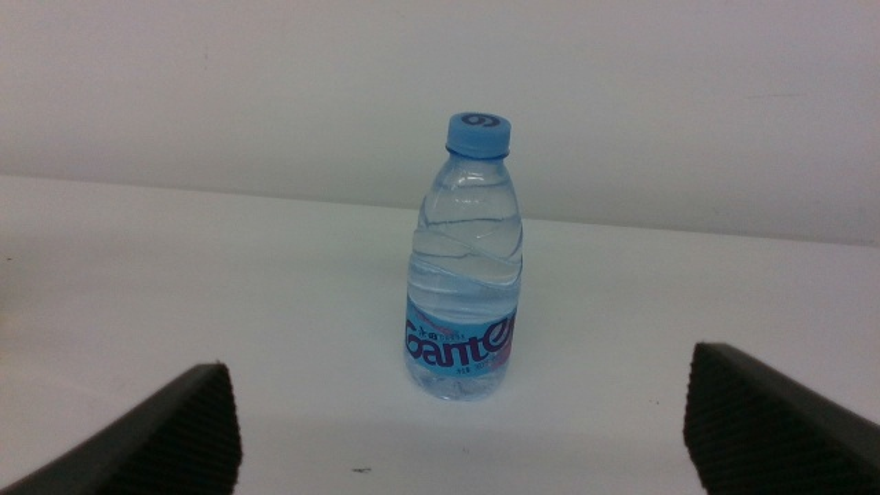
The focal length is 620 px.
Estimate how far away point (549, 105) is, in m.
0.59
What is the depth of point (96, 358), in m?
0.39
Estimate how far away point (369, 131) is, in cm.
61.0
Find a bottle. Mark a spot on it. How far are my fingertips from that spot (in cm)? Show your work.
Where the fingertips would meet: pixel (469, 418), depth ≈ 11.9 cm
Bottle: pixel (465, 259), depth ≈ 32.9 cm
Forward = object depth - fingertip depth = 32.9 - 11.9 = 21.0 cm
Right of the fingertips ≈ 1.1 cm
Down from the fingertips ≈ -2.8 cm
Distance = sqrt(forward^2 + right^2 + down^2) = sqrt(21.0^2 + 1.1^2 + (-2.8)^2) = 21.2 cm
